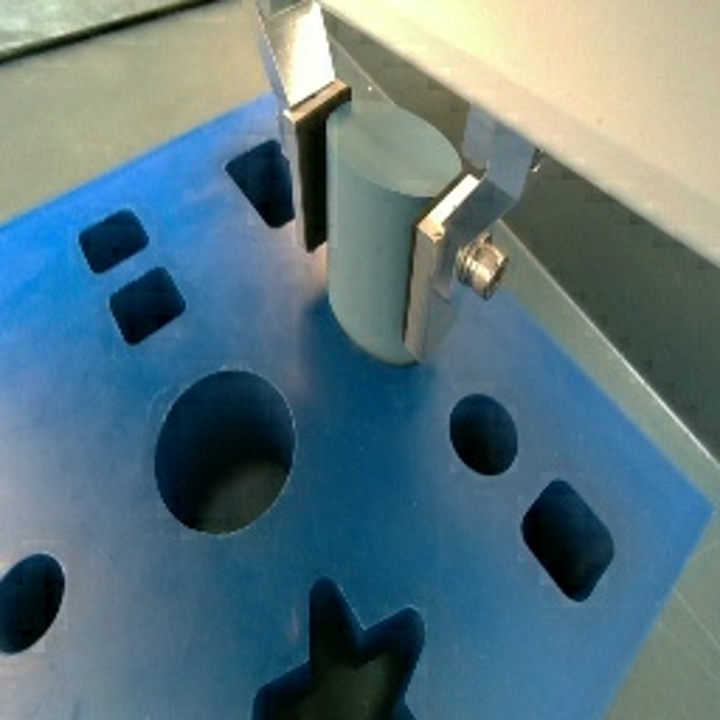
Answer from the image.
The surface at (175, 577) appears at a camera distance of 11.4 cm.
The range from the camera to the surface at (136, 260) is 17.1 cm.
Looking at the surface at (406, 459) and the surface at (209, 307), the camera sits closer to the surface at (406, 459).
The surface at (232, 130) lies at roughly 21.1 cm from the camera.
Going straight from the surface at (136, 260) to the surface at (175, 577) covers 9.9 cm.
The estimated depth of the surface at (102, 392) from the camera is 14.1 cm.
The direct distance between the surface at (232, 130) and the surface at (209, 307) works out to 8.5 cm.
